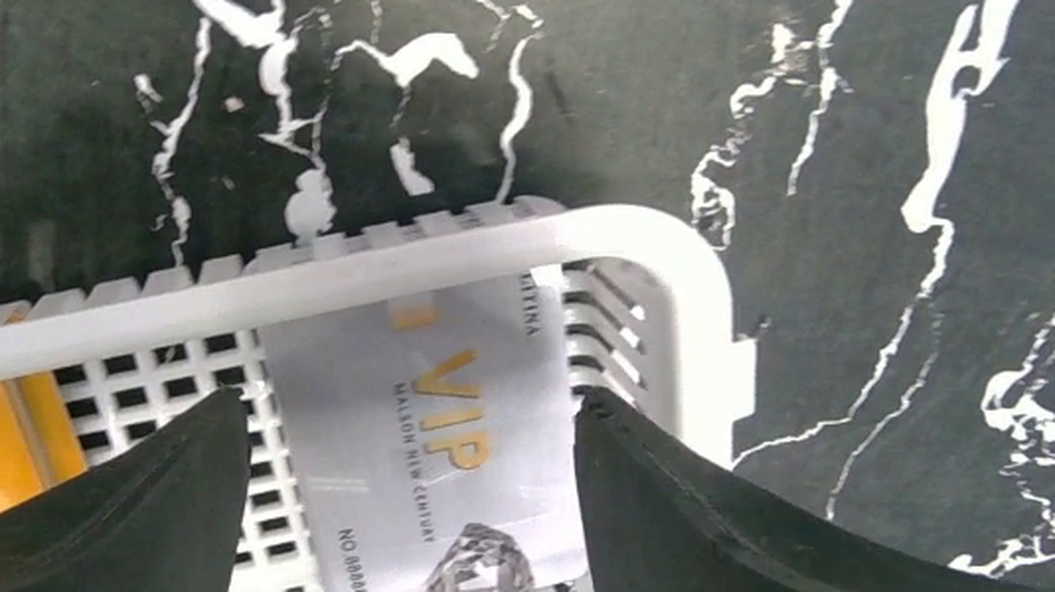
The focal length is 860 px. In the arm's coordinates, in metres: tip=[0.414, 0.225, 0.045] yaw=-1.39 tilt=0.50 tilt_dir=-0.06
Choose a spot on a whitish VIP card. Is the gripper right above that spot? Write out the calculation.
Whitish VIP card: at (421, 383)
Where the gripper would land: (403, 381)
Error right in the image: about 0.003 m
Error up in the image: about -0.002 m
Image right, in the arm's axes = (cos(yaw), sin(yaw)) = (cos(-1.39), sin(-1.39)) = (0.180, -0.984)
Image up, in the arm's axes = (-sin(yaw), cos(yaw)) = (0.984, 0.180)
Move = error right * image right + error up * image up = 0.003 * (0.180, -0.984) + (-0.002) * (0.984, 0.180) = (-0.001, -0.003) m
Goal = tip + move = (0.414, 0.225) + (-0.001, -0.003) = (0.413, 0.222) m
Distance to move = sqrt((-0.001)^2 + (-0.003)^2) = 0.003 m
Lined up (within 0.02 m)? 0.003 < 0.02, so yes
